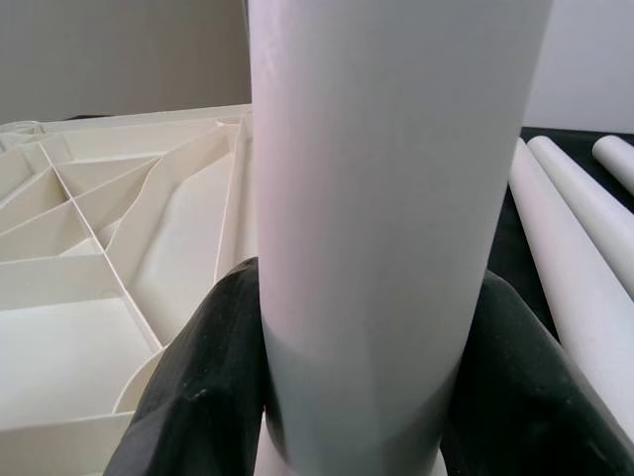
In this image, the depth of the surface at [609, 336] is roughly 15.5 cm.
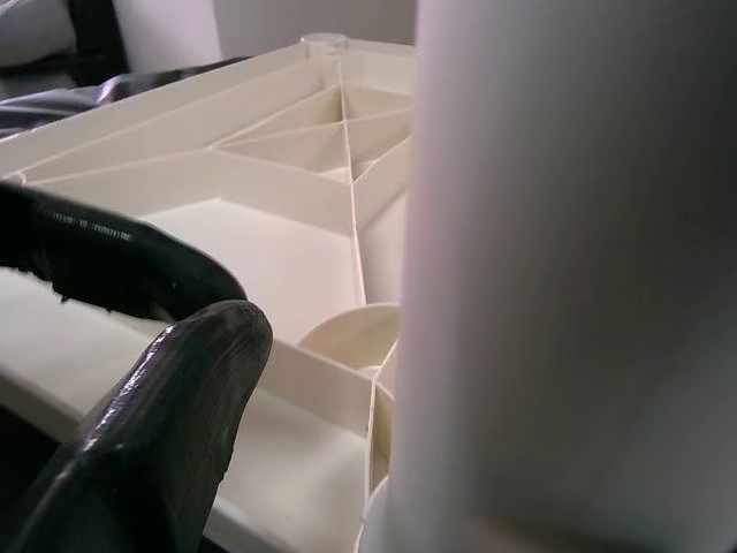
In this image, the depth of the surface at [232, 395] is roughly 7.5 cm.
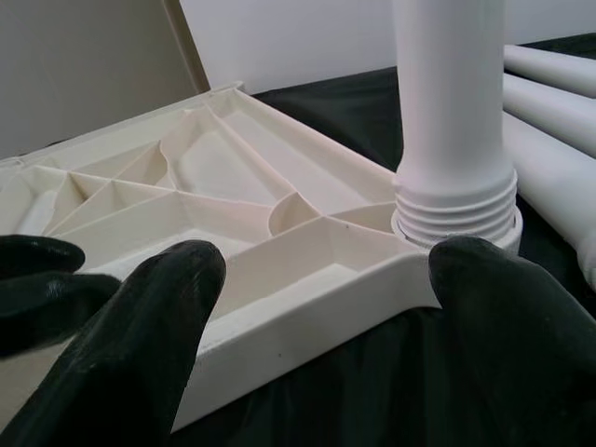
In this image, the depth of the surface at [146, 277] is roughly 7.3 cm.
